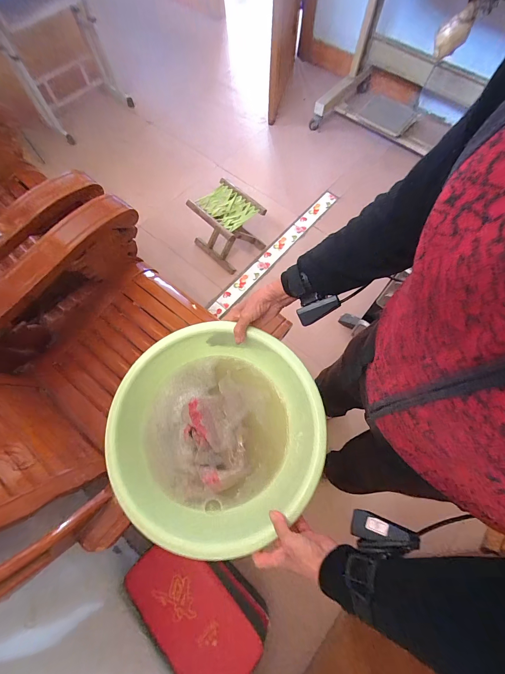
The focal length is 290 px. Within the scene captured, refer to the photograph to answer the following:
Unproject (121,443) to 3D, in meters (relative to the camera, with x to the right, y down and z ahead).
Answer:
(-0.229, 0.187, 0.502)

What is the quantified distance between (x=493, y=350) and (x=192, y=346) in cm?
46.1

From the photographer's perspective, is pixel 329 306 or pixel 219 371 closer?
pixel 329 306

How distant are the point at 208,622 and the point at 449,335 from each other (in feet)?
3.06

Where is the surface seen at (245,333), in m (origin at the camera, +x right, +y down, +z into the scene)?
(-0.013, -0.006, 0.505)

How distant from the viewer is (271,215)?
166.0cm

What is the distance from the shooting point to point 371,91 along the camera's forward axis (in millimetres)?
2152

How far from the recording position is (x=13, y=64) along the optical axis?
5.292 feet

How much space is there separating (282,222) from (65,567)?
68.38 inches

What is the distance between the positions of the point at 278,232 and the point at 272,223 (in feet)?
0.23

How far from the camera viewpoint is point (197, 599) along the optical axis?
0.76m

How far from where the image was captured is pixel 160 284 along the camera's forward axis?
1.04 metres

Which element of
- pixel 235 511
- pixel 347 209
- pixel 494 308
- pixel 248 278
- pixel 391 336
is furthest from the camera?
pixel 347 209

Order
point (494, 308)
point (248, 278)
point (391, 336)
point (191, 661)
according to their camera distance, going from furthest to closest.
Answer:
point (248, 278), point (191, 661), point (391, 336), point (494, 308)

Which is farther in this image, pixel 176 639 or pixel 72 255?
pixel 72 255

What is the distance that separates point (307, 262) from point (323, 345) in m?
0.92

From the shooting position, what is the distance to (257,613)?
796mm

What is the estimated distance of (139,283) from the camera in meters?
0.99

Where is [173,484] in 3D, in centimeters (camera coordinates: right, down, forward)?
(-14.3, 26.6, 51.8)

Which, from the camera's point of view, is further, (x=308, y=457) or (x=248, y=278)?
(x=248, y=278)

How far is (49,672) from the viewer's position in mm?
529

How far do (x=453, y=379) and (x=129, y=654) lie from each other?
96.2 cm

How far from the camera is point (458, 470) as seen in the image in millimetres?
237
